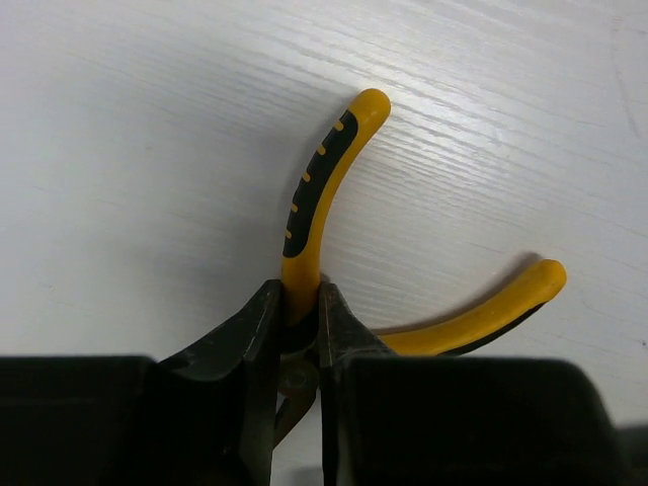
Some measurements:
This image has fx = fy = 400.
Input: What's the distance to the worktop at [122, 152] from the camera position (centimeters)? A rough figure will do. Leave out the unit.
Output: 14
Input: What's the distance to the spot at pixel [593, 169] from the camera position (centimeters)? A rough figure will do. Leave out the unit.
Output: 14
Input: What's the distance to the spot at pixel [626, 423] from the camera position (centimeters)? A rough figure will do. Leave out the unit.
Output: 17
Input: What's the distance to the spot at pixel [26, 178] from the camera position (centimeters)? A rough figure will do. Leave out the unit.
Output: 14
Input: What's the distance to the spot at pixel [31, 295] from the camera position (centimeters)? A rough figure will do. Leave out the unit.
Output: 15
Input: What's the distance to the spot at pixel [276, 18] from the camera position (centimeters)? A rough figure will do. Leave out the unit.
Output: 12
